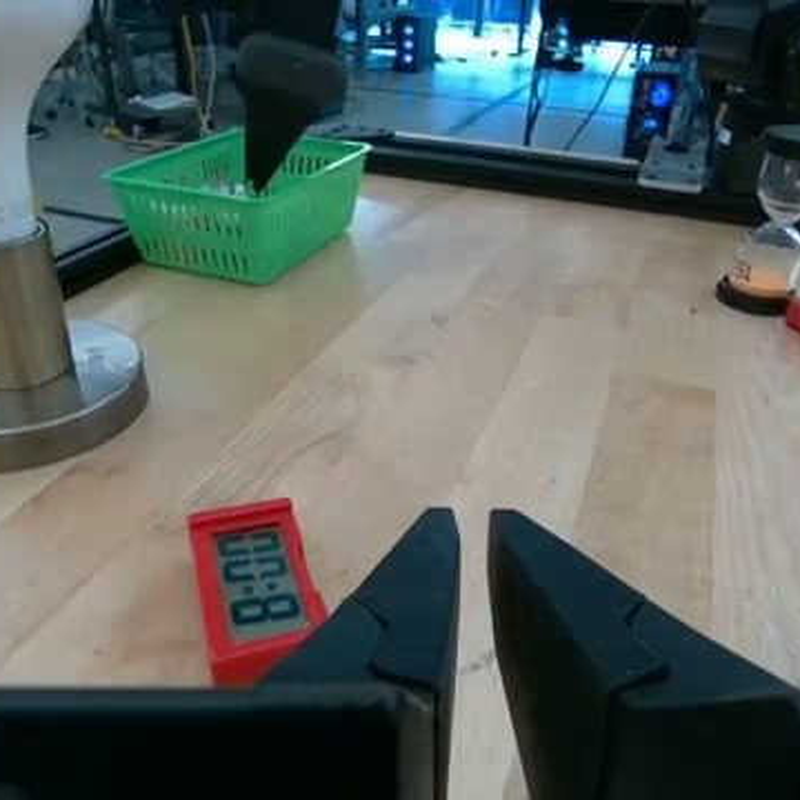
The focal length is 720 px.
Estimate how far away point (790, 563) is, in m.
0.246
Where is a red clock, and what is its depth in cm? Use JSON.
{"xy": [252, 583], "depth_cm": 21.4}
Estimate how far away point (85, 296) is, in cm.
41.2
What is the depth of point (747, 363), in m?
0.369
